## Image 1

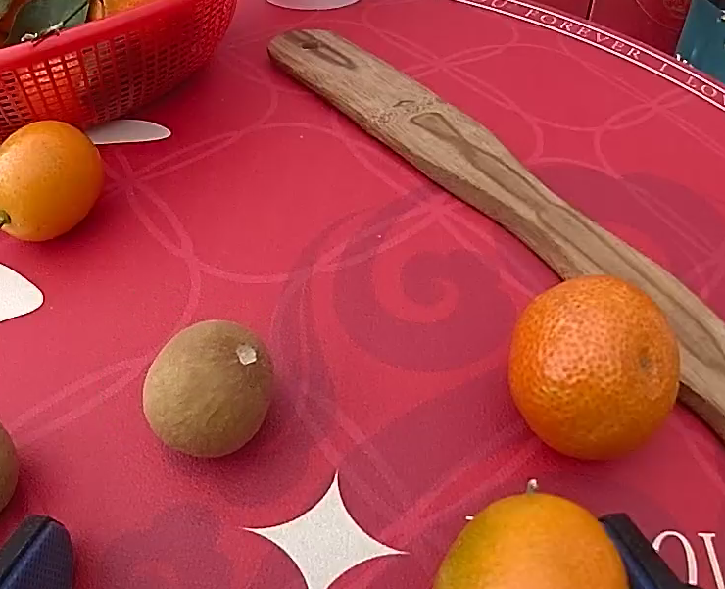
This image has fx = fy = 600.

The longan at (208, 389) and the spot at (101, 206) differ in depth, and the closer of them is the longan at (208, 389).
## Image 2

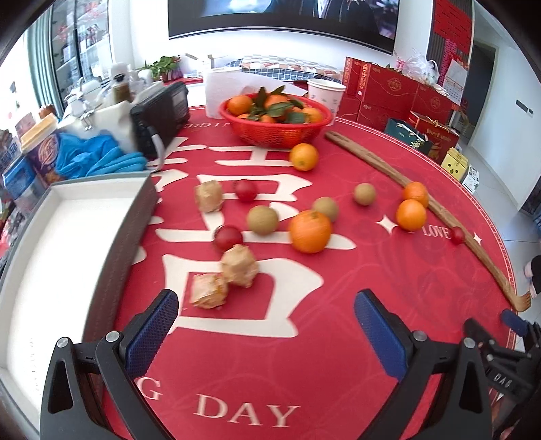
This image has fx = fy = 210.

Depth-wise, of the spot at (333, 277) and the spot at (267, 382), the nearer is the spot at (267, 382).
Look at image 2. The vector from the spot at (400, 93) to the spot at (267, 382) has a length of 61 inches.
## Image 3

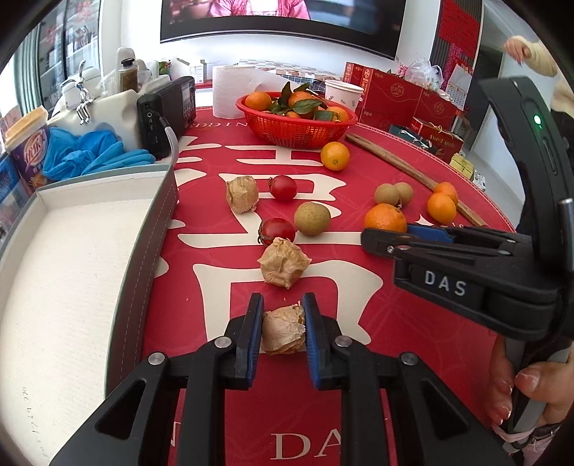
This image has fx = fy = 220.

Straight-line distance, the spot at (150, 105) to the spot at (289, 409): 11 inches.
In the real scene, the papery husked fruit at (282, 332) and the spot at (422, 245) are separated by 3 inches, point to point.
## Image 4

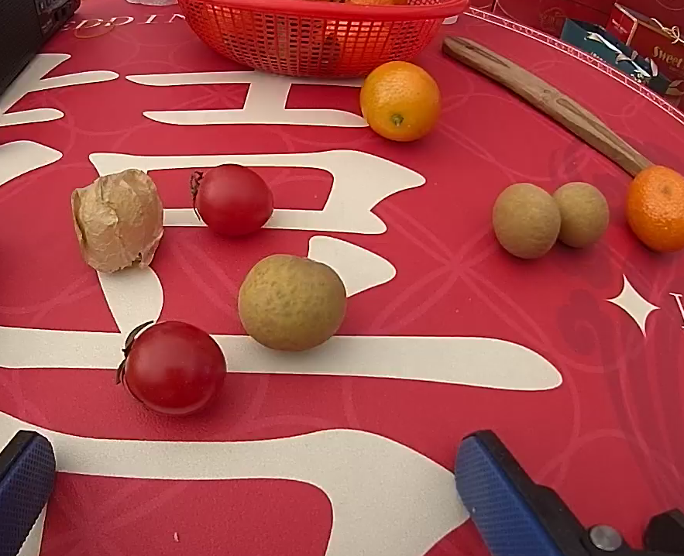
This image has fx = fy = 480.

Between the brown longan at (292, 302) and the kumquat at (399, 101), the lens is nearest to the brown longan.
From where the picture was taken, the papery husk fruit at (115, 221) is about 5 inches away.
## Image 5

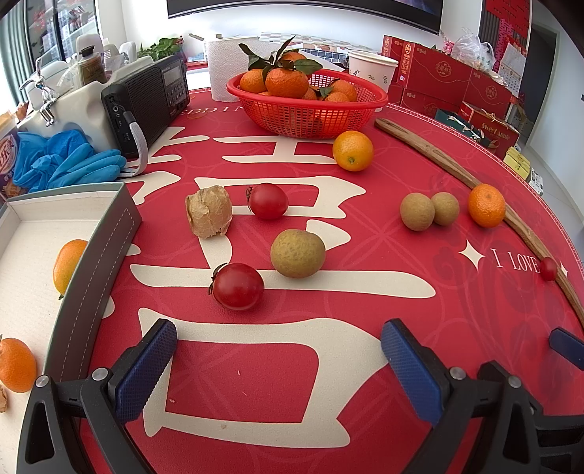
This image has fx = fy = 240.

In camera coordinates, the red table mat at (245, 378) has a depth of 4 inches.
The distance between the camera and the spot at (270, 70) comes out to 8 inches.
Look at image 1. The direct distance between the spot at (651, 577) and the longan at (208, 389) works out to 3 inches.
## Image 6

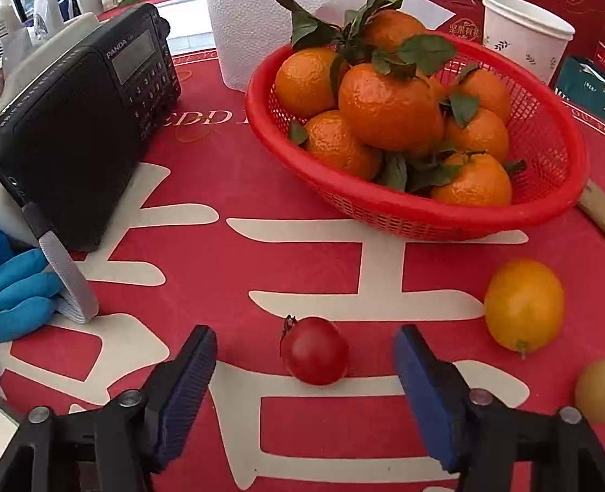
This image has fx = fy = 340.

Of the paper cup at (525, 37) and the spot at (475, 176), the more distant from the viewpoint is the paper cup at (525, 37).
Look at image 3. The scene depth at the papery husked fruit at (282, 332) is 4 inches.
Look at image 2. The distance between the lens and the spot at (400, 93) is 39 inches.
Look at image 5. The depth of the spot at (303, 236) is 5 inches.
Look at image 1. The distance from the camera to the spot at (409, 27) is 10 inches.
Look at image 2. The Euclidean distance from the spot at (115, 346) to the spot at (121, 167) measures 11 inches.
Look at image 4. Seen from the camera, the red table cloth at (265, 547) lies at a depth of 4 inches.
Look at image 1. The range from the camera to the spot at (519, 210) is 6 inches.
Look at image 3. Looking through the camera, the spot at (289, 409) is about 4 inches away.
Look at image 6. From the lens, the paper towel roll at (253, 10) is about 7 inches away.
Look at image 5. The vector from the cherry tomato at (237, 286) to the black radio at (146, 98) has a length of 9 inches.
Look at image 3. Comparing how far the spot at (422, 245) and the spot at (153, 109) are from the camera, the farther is the spot at (153, 109).
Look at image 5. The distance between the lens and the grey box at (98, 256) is 4 inches.
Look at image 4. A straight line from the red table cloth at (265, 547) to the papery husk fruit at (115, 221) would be 4 inches long.
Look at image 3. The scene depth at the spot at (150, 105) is 7 inches.
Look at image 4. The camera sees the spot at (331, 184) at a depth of 7 inches.
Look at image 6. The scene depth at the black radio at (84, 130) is 5 inches.
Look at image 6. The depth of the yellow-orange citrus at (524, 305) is 4 inches.
